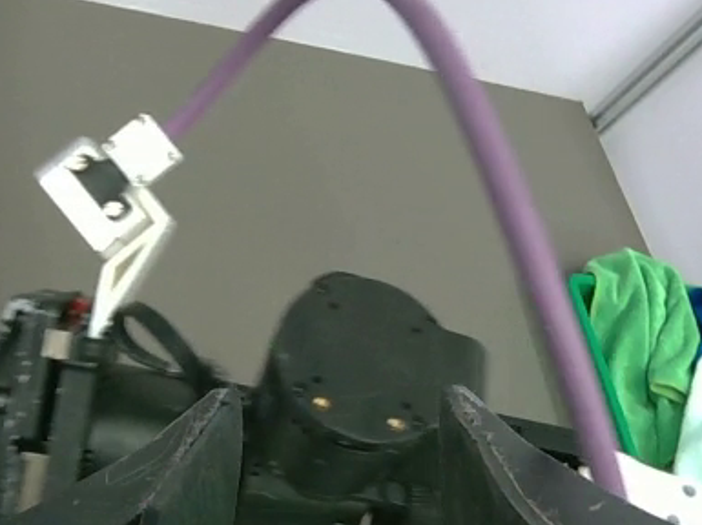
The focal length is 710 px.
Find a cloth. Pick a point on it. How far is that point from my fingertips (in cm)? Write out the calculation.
Where the fingertips would meet: pixel (338, 403), depth ≈ 14.9 cm
Cloth: pixel (642, 319), depth ≈ 77.0 cm
Ahead = object depth - fingertip depth = 77.0 - 14.9 = 62.1 cm
Right of the fingertips ≈ 33.4 cm
Down from the fingertips ≈ -1.0 cm
Straight-line distance = √(ahead² + right² + down²) = √(62.1² + 33.4² + (-1.0)²) = 70.5 cm
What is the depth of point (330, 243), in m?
0.72
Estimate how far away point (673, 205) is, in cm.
100.9
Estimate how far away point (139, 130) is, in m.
0.25
